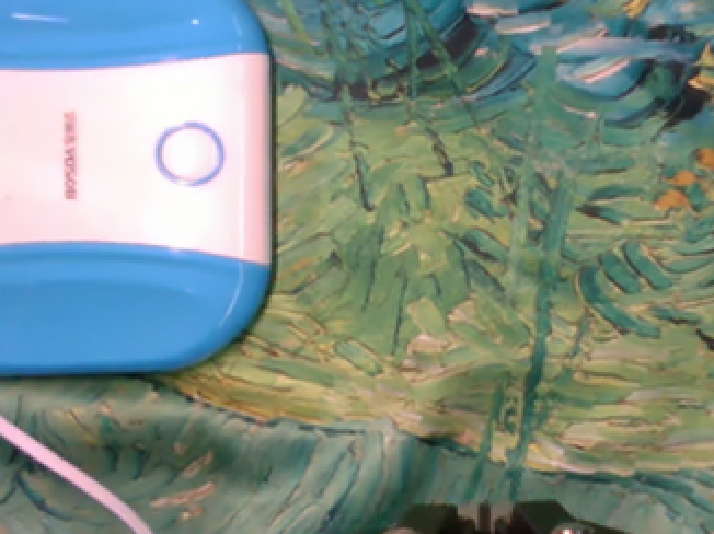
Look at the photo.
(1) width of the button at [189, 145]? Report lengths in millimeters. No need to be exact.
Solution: 26 mm
